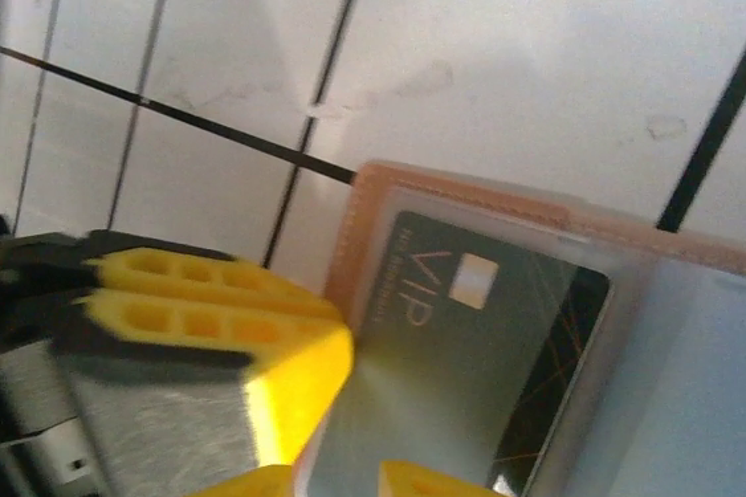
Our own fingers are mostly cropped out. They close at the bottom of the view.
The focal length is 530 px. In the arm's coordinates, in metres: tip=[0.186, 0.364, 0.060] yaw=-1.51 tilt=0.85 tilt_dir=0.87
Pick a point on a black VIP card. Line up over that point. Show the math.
Black VIP card: at (477, 328)
Where the gripper would land: (441, 451)
Error right in the picture ≈ 0.010 m
Error up in the picture ≈ 0.028 m
Picture right, in the arm's axes = (cos(yaw), sin(yaw)) = (cos(-1.51), sin(-1.51)) = (0.061, -0.998)
Picture up, in the arm's axes = (-sin(yaw), cos(yaw)) = (0.998, 0.061)
Move = error right × picture right + error up × picture up = 0.010 × (0.061, -0.998) + 0.028 × (0.998, 0.061) = (0.029, -0.008) m
Target = tip + move = (0.186, 0.364) + (0.029, -0.008) = (0.215, 0.356) m
Distance to move = √(0.029² + (-0.008)²) = 0.030 m
Already lined up (within 0.02 m)? 0.030 ≥ 0.02, so no
